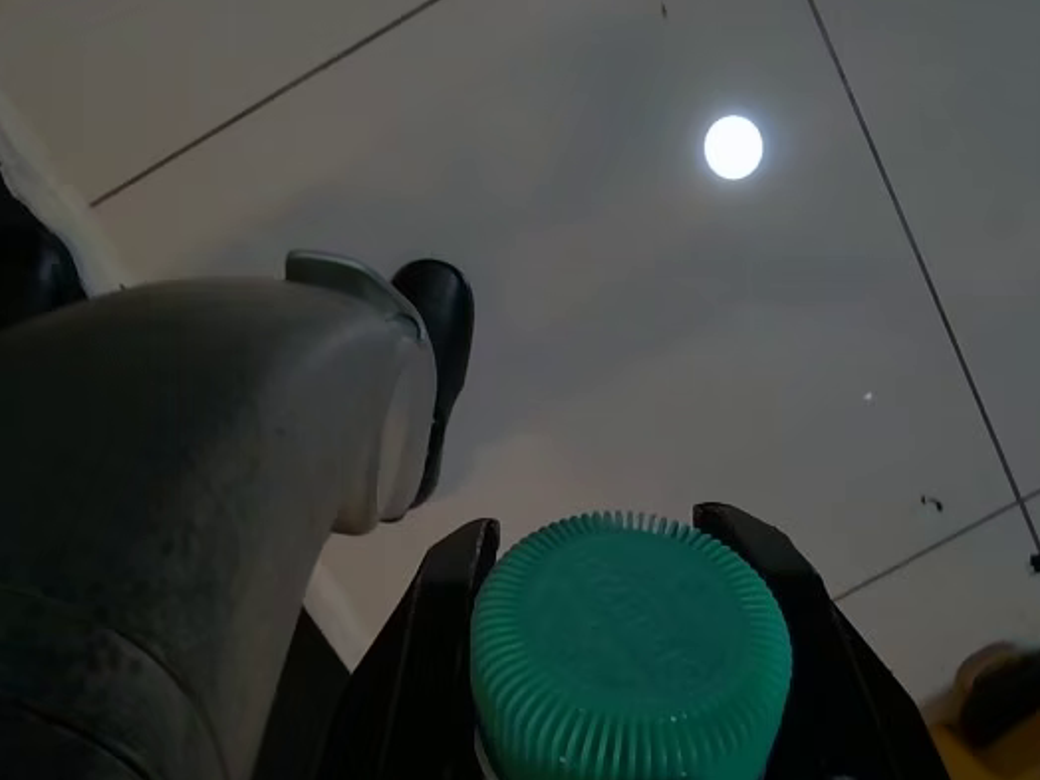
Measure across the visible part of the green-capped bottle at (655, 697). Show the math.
Physical size ≈ 2.6 cm
Edges: (473, 697), (786, 697)
Size in pixels = 786 − 473 = 313 px
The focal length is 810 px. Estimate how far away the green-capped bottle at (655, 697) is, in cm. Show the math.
Distance = focal length × physical size ÷ size in pixels = 810 × 2.6 ÷ 313 = 6.7 cm
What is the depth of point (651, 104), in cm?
59.2
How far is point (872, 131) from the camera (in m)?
0.604
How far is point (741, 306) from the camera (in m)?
0.625
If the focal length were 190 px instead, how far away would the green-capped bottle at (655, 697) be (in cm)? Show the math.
Distance = focal length × physical size ÷ size in pixels = 190 × 2.6 ÷ 313 = 1.6 cm
